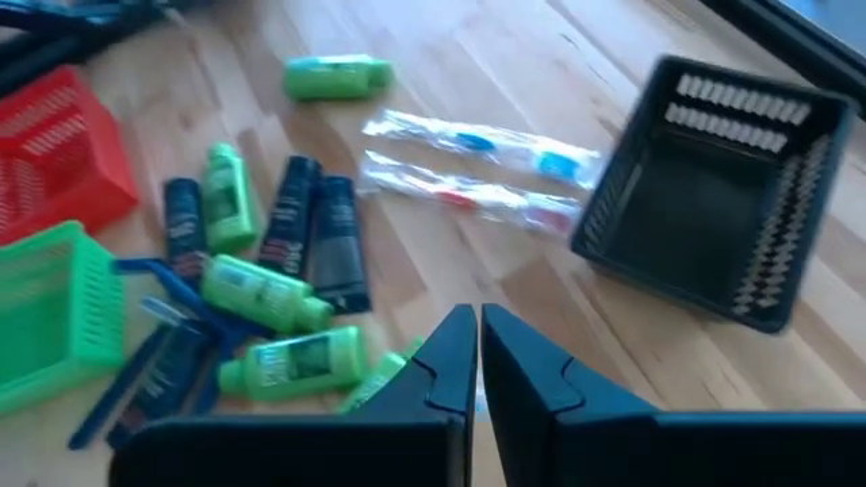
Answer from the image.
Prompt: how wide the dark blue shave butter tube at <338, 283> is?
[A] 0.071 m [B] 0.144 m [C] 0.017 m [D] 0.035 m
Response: D

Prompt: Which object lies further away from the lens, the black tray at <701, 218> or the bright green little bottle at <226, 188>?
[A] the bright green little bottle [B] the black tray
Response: A

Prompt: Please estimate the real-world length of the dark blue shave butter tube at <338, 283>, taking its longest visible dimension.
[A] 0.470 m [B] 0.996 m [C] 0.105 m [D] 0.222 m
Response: C

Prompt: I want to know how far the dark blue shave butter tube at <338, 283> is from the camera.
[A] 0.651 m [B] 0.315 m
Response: B

